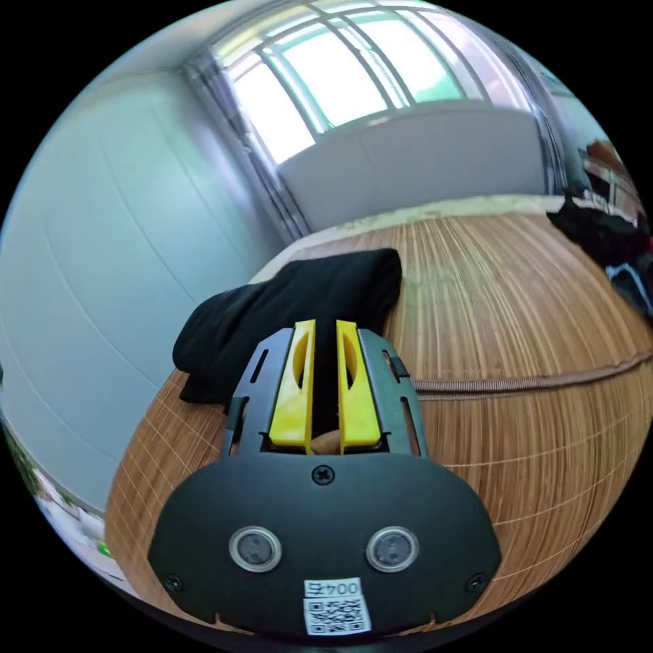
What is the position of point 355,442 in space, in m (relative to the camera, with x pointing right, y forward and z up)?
(0.010, 0.060, -0.039)

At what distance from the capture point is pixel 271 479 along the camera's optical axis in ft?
0.14

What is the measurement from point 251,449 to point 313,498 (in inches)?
1.14

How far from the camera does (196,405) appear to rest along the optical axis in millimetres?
374

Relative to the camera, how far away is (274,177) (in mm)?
1443

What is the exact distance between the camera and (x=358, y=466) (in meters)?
0.05

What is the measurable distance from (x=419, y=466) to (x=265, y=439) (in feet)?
0.17

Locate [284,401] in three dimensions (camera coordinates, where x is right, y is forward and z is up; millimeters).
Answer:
(-17, 72, -28)

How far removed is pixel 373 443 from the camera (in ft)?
0.20

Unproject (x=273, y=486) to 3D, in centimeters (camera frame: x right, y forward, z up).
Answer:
(-1.5, 4.1, -4.2)

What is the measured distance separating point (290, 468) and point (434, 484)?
0.04 m

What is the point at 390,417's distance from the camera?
0.216ft

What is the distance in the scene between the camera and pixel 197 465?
25.0cm

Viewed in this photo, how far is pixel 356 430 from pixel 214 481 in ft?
0.17

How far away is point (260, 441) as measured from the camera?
0.06 meters

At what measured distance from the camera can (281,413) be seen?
0.224 ft
